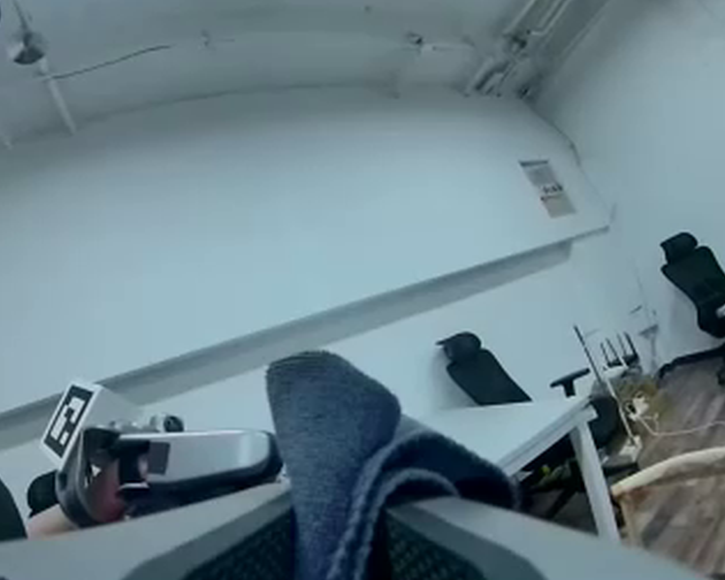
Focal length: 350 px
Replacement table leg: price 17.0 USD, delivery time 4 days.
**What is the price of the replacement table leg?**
The replacement table leg costs 17.0 USD.

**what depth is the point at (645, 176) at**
8.5 feet

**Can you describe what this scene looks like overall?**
It is a tilted view of a white-walled room, with a dark fabric item draped over a light-coloured edge in the foreground. A handheld device with a black and white square marker is at the lower left. Black office chairs, a white table and a wood-look floor can be seen on the right.

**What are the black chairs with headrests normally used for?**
Sitting at a desk.

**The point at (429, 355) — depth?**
6.5 feet

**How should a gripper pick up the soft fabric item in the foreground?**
Pinch a fold and lift gently.

